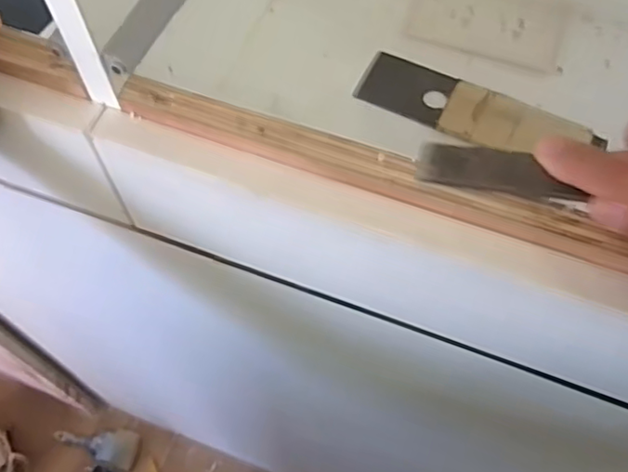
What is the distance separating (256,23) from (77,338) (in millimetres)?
917

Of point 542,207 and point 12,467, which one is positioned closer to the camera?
point 542,207

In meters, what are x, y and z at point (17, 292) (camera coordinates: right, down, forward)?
(-0.552, 0.104, 1.087)

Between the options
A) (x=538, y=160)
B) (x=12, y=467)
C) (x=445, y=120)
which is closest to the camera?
(x=538, y=160)

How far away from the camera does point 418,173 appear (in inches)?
11.60

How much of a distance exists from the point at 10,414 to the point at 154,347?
1.618 ft

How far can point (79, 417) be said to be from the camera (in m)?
1.472

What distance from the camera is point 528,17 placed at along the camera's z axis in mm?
482

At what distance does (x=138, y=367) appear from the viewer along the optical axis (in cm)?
124.1

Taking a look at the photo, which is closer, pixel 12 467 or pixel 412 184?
pixel 412 184

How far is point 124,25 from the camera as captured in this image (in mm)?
301

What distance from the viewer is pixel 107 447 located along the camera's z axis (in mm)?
1435

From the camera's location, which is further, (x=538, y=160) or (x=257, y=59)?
(x=257, y=59)

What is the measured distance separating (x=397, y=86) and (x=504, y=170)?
0.180 metres

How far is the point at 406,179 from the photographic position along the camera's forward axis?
0.971 feet

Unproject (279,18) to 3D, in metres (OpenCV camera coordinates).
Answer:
(-0.028, -0.176, 0.482)

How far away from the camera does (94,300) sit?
3.774 ft

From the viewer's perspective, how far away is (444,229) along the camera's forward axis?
0.991 ft

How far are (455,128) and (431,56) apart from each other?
72 mm

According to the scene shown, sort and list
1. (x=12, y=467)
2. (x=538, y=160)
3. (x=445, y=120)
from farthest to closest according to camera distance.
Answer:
(x=12, y=467) → (x=445, y=120) → (x=538, y=160)

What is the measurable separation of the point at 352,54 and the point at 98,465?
51.06 inches

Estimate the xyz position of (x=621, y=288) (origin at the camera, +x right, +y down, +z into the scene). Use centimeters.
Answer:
(14.4, 2.5, 28.2)

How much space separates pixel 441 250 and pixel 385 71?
19.5 cm
